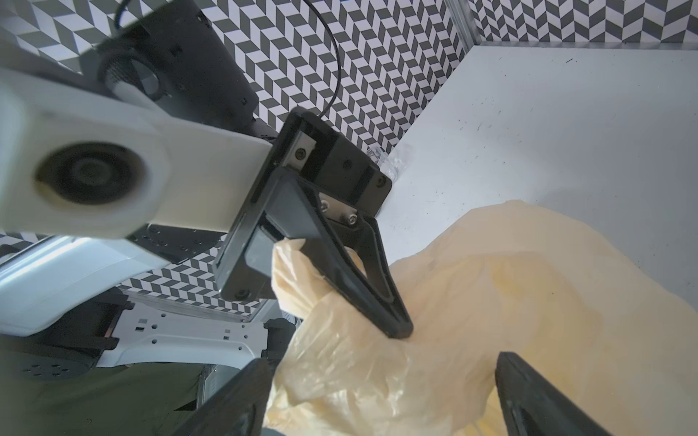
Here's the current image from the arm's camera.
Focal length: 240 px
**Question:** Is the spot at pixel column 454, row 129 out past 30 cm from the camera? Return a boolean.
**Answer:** True

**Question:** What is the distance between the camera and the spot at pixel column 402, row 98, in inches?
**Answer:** 25.1 in.

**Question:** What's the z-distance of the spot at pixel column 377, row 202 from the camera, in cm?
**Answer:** 15.5 cm.

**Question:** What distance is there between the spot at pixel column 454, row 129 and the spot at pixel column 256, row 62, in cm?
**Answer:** 42.7 cm.

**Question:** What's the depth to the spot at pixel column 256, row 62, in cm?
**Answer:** 48.3 cm.

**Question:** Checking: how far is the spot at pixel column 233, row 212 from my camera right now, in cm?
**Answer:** 12.1 cm.

